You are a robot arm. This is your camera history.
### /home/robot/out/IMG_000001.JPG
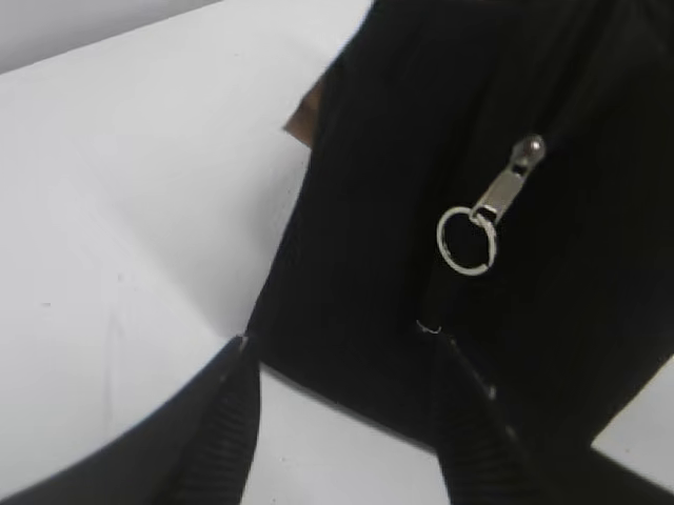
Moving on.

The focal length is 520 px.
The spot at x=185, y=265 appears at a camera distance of 22.6 centimetres.
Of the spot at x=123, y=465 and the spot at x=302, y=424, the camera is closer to the spot at x=123, y=465.
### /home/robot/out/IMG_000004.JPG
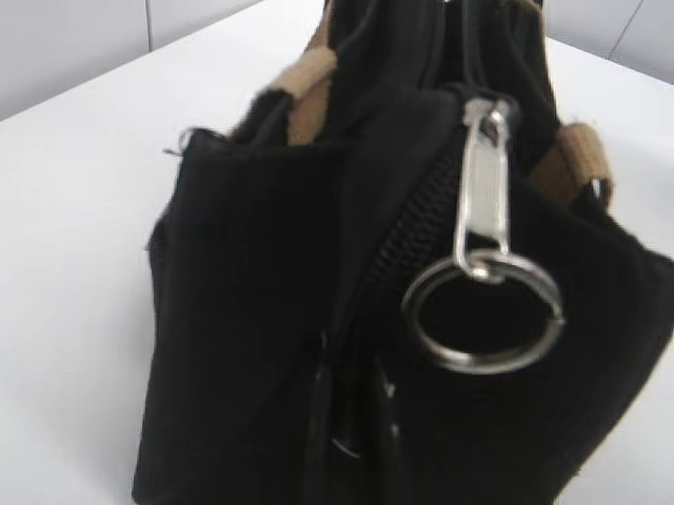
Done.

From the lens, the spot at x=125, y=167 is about 33.8 centimetres away.
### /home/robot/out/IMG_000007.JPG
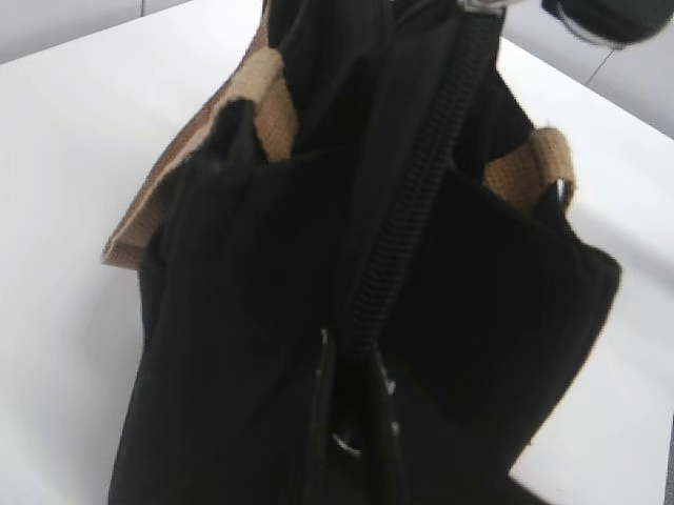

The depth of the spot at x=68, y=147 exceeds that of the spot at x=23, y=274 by 5.0 centimetres.
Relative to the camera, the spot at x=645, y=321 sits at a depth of 36.5 centimetres.
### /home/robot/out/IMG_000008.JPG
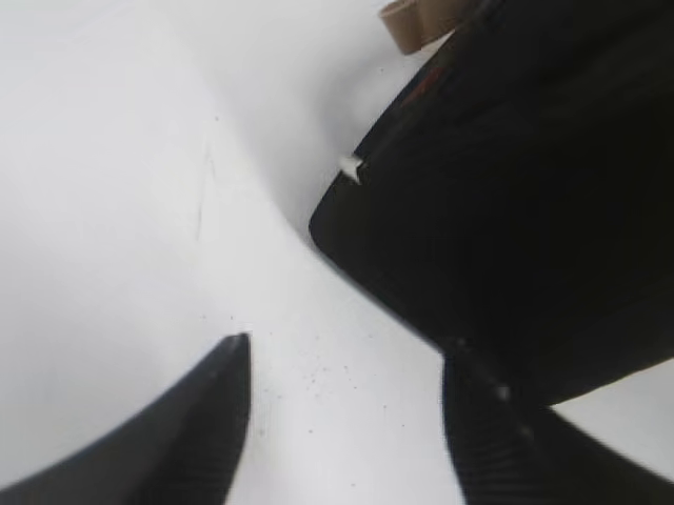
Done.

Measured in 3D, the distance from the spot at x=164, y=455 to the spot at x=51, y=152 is 18.2 centimetres.
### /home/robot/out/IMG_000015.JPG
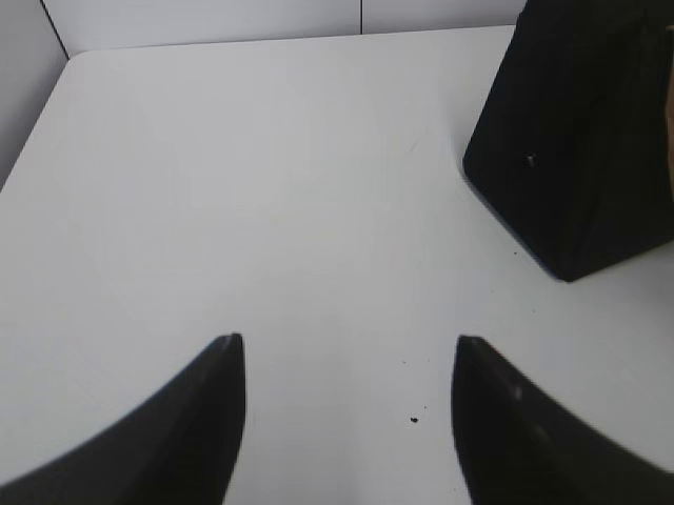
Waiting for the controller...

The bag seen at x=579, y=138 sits 34.0 centimetres from the camera.
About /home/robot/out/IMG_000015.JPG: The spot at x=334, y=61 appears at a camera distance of 62.7 centimetres.
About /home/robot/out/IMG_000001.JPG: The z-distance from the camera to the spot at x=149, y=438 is 7.6 centimetres.
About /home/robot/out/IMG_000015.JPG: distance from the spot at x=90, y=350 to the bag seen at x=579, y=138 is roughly 36.3 centimetres
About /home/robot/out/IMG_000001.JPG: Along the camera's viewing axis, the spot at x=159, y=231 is 23.4 centimetres out.
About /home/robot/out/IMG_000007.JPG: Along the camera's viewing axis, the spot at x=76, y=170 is 27.9 centimetres out.
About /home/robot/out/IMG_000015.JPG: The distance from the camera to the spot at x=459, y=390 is 11.2 centimetres.
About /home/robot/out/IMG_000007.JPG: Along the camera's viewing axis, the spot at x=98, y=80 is 32.6 centimetres out.
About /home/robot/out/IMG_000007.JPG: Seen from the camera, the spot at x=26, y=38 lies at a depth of 34.1 centimetres.
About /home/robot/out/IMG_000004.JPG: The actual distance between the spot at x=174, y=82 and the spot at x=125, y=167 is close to 11.7 centimetres.
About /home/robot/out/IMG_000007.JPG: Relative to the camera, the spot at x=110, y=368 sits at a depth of 22.7 centimetres.
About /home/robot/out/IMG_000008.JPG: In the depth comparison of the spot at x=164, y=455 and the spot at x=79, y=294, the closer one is the spot at x=164, y=455.
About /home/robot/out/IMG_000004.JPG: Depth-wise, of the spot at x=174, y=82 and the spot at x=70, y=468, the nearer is the spot at x=70, y=468.
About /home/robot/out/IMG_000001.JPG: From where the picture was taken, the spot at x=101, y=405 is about 18.8 centimetres away.
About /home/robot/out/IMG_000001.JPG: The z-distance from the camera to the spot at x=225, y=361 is 10.2 centimetres.
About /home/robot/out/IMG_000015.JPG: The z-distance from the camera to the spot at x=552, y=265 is 40.0 centimetres.
